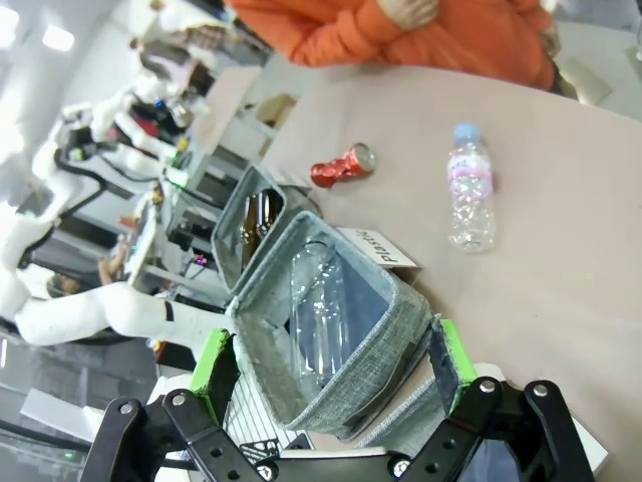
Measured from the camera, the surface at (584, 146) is 0.33 metres away.
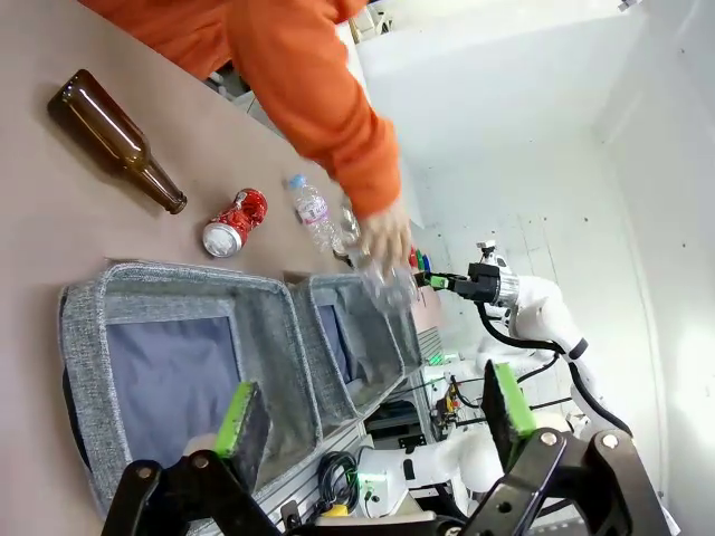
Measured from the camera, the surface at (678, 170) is 1.91 metres away.
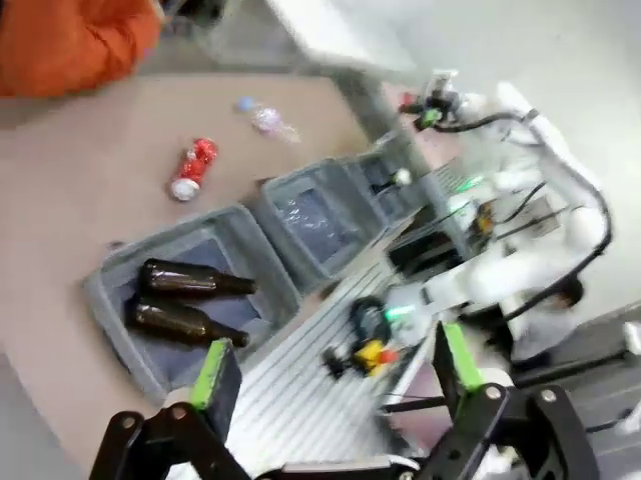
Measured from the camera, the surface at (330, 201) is 0.90 metres away.
